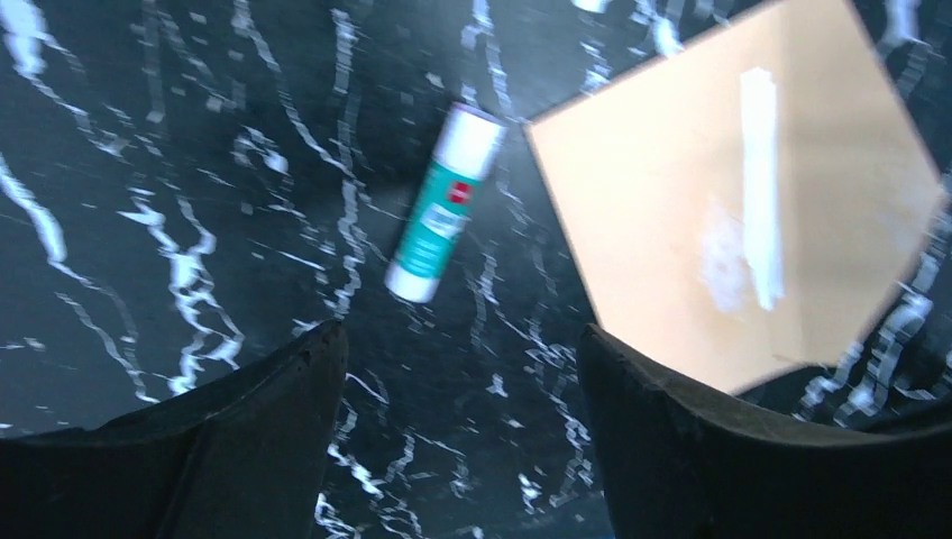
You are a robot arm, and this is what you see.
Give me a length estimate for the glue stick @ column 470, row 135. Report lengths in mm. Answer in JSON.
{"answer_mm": 83}
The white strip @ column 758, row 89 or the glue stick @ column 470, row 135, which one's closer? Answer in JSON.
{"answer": "glue stick"}
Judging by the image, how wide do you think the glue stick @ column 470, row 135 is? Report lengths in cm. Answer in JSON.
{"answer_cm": 2.0}
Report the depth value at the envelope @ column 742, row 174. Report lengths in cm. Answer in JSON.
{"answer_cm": 22.4}
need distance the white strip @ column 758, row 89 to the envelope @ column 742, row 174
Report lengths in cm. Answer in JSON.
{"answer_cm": 3.8}
